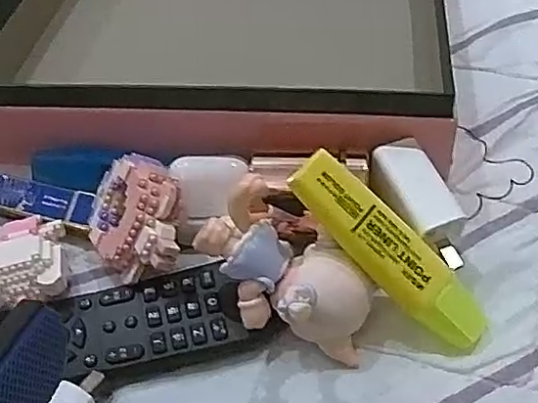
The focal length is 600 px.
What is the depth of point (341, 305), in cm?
22.9
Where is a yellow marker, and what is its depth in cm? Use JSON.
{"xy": [387, 250], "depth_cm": 23.4}
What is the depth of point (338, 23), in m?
0.397
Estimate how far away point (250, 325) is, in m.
0.239
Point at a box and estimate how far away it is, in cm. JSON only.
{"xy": [246, 21], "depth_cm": 40.5}
